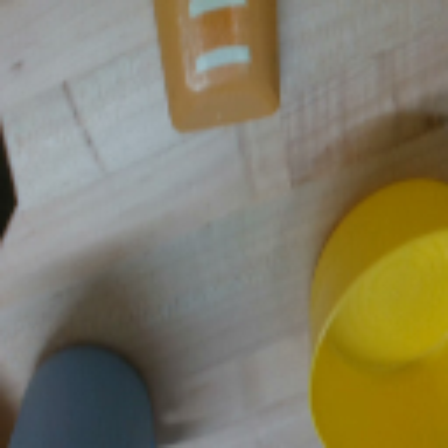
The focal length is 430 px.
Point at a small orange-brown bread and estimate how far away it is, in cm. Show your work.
Location: (218, 57)
Endpoints: (166, 65), (277, 58)
Size in the image = sqrt((277 - 166)^2 + (65 - 58)^2) = 111 px
Physical size: about 4.1 cm
Distance = focal length * physical size / size in the image = 430 * 4.1 / 111 = 15.9 cm
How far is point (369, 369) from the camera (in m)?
0.247
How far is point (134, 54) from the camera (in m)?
0.177
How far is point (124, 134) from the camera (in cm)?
19.1
